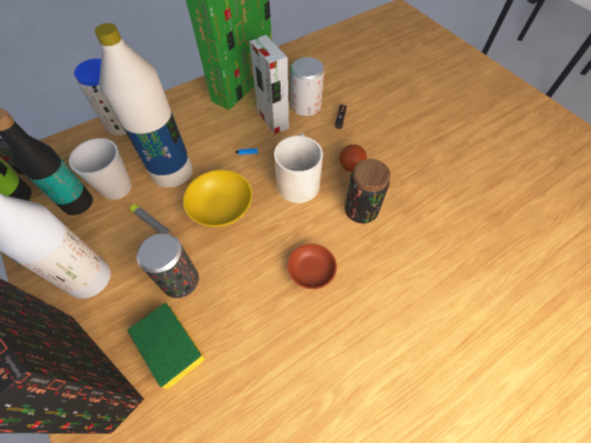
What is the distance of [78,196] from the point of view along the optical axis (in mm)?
682

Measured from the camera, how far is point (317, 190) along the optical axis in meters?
0.723

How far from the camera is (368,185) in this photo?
1.956 feet

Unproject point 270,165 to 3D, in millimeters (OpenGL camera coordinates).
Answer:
(-55, 120, -773)

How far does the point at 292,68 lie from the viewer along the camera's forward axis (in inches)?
30.25

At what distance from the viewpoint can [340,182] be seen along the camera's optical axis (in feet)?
2.459

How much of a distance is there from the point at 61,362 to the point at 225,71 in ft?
2.059

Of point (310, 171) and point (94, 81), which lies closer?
point (310, 171)

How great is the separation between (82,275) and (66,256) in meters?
0.059

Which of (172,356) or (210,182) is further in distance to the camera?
(210,182)

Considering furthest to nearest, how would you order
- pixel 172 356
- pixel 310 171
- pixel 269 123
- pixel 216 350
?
pixel 269 123
pixel 310 171
pixel 216 350
pixel 172 356

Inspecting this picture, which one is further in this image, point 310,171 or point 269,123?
point 269,123

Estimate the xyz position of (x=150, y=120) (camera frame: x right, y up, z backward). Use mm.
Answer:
(-240, 168, -594)

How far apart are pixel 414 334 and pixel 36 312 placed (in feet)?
1.799

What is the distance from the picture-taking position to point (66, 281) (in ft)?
1.825

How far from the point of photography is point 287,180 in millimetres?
667

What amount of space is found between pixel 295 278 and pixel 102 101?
0.532m

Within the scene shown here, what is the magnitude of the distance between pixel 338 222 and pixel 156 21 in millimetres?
2059

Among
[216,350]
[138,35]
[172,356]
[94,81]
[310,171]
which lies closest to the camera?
[172,356]

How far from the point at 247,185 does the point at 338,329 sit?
0.321 m

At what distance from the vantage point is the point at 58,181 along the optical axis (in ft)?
2.068

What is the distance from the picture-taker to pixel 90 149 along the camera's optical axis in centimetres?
68.6

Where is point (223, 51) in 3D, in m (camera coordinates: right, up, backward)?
(-0.150, 0.353, -0.741)
